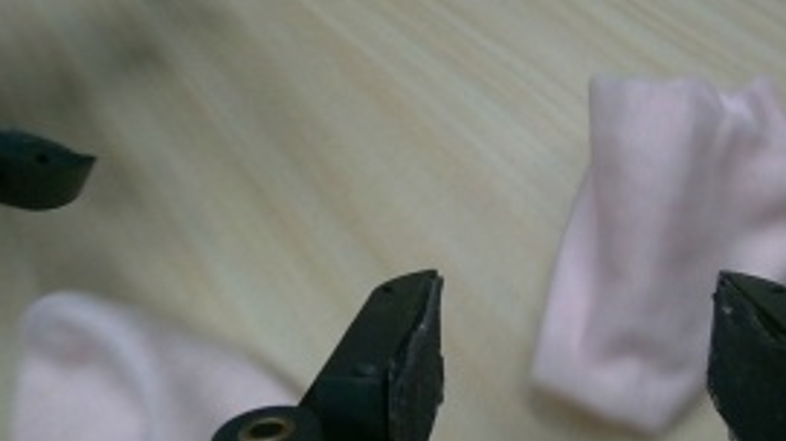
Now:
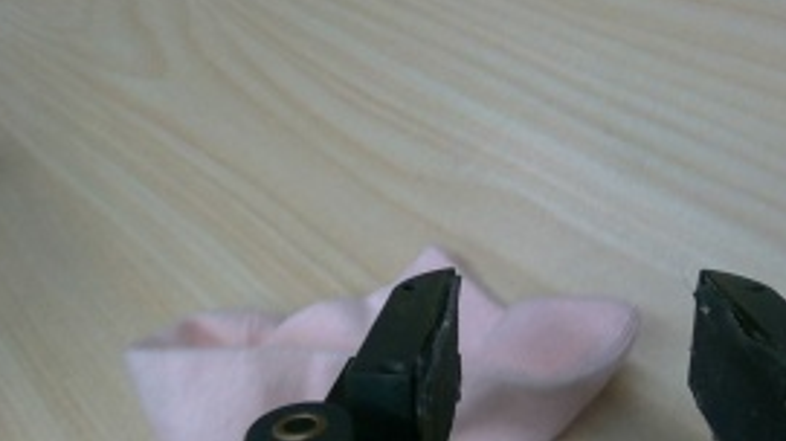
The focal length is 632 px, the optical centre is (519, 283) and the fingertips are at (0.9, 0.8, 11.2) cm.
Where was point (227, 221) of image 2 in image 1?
[506, 90]
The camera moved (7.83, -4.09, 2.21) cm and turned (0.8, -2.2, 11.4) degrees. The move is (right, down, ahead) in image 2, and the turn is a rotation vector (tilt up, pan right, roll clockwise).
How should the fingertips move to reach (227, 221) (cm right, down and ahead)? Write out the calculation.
Match in image 1: (506, 90)
Lens distortion: small
Without the rotation = (506, 90) rotated by (-0.8, 2.2, -11.4) degrees = (493, 104)
Disparity in x = 493 − 227 = 266 px
Pixels from centre = 493 − 519 = -26 px
Depth = (focal length × move right − pixels from centre × move ahead) ÷ disparity = (632 × 7.83 − (-26) × 2.21) ÷ 266 = (4948.56 − (-57.46)) ÷ 266 = 5006.02 ÷ 266 = 18.8 cm
Right of the camera = (x − centre x) × depth ÷ focal length = (227 − 519) × 18.8 ÷ 632 = -8.7 cm
Down from the camera = (y − centre y) × depth ÷ focal length = (221 − 283) × 18.8 ÷ 632 = -1.8 cm
Offset = (right, down, depth) − fingertips = (-8.7, -1.8, 18.8) − (0.9, 0.8, 11.2) = (-9.6, -2.6, 7.6) cm
Between the fingers? no
